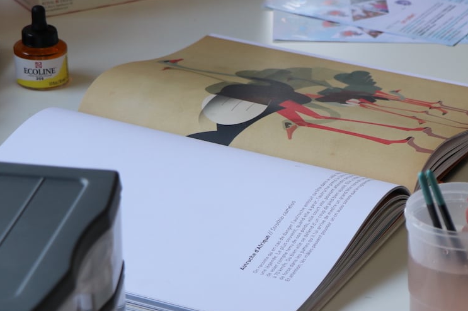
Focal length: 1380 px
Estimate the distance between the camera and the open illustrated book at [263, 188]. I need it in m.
About 0.858 meters.

